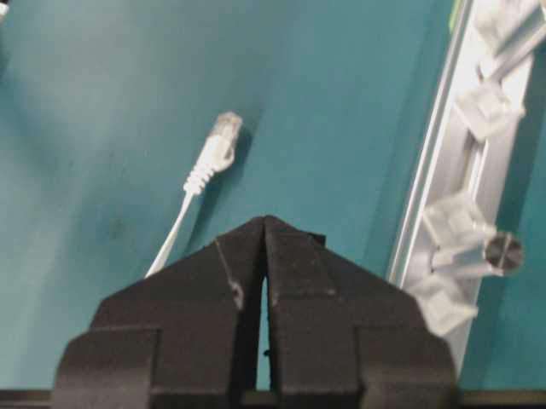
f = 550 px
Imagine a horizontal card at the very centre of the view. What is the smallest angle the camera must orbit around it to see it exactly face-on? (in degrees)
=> 12
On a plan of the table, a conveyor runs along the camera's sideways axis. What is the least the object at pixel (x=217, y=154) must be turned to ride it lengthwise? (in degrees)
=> 67
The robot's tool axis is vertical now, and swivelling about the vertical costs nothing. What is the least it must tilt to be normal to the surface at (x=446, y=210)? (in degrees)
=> 15
